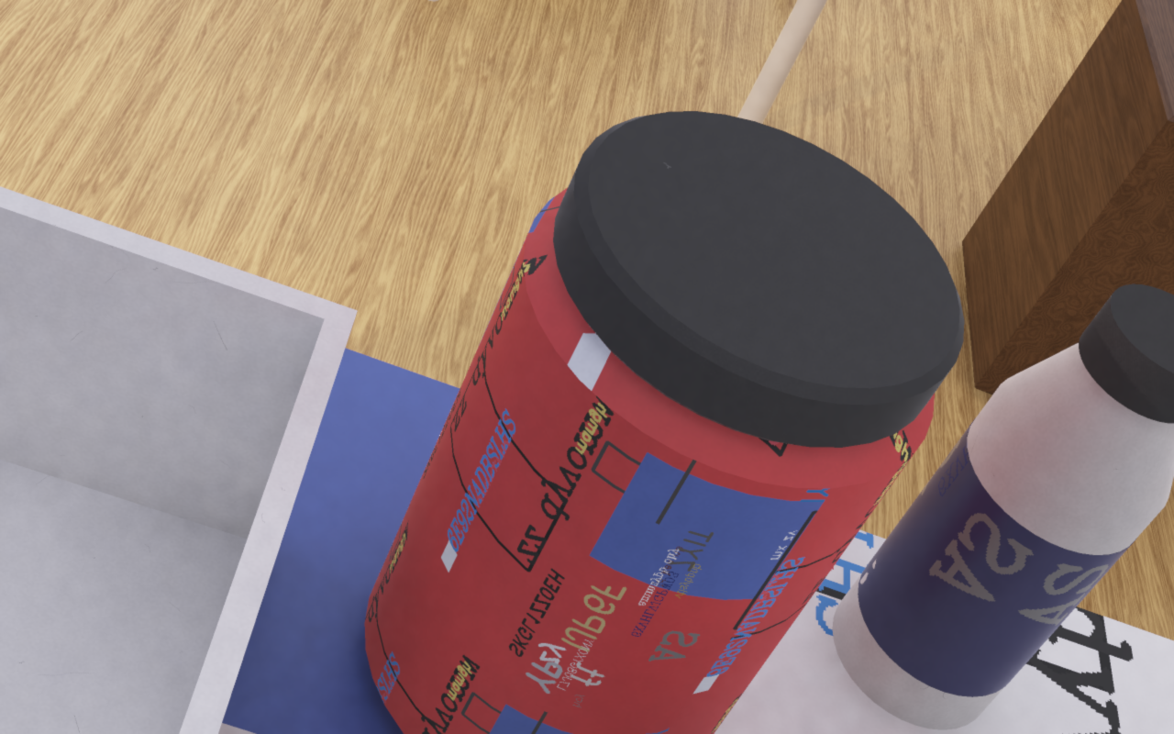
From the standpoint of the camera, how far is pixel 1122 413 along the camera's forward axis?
1.204 ft

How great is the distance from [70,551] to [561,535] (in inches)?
4.89

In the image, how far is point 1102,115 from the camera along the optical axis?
5.328 feet

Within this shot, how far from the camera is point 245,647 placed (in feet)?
0.926

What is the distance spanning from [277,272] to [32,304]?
112.3cm

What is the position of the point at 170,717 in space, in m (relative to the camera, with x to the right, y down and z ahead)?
(-0.086, 0.073, 0.351)

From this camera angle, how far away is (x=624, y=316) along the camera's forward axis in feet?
0.940

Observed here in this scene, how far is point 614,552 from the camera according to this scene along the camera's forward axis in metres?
0.308

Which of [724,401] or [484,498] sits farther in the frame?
[484,498]

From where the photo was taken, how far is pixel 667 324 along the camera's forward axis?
282 mm

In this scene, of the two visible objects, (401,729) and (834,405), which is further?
(401,729)

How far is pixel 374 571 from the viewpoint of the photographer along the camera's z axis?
401 mm

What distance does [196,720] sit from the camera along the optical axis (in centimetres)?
26.9

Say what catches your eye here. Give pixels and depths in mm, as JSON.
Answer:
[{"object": "jar", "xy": [662, 437], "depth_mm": 290}]

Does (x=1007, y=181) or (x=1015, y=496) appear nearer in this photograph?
(x=1015, y=496)

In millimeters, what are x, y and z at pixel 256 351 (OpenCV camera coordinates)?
(-69, -3, 353)

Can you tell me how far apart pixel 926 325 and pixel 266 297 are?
132 mm

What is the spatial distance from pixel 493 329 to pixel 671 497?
0.051 m
